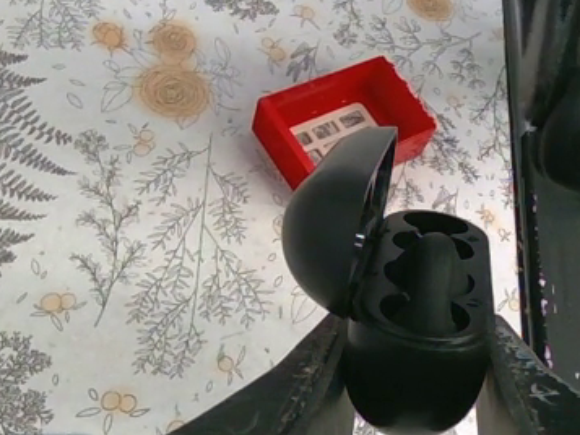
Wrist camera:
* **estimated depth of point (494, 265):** 44.3 cm
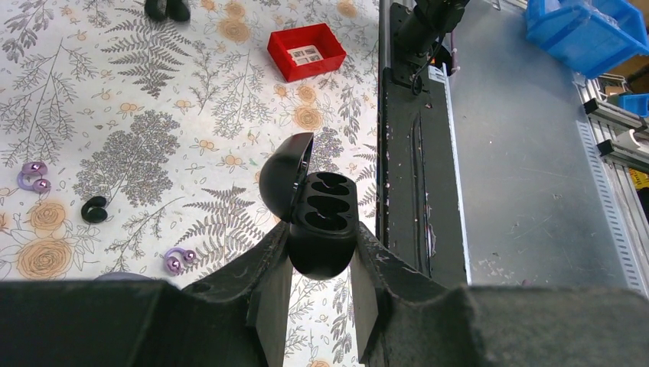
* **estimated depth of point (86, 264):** 30.6 cm
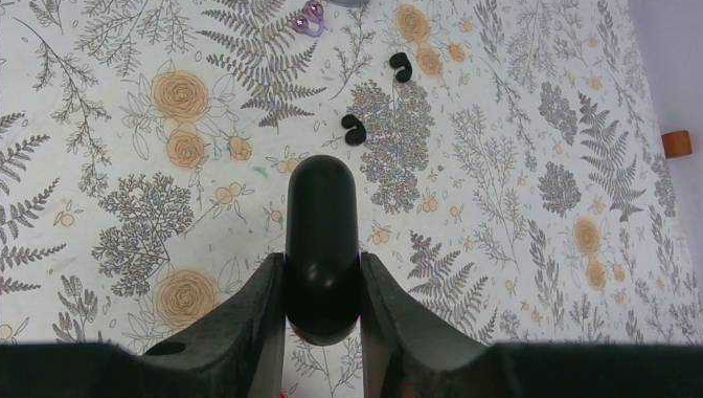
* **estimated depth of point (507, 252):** 43.9 cm
